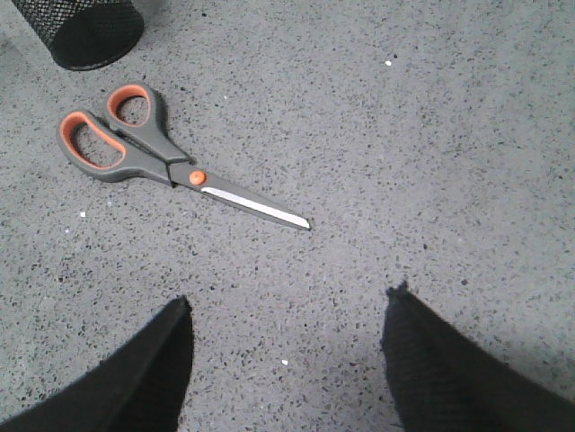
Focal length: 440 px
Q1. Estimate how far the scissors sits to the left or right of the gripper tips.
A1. I'd say 92 millimeters to the left.

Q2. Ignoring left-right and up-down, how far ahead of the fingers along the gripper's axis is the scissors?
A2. 192 millimeters from the fingertips.

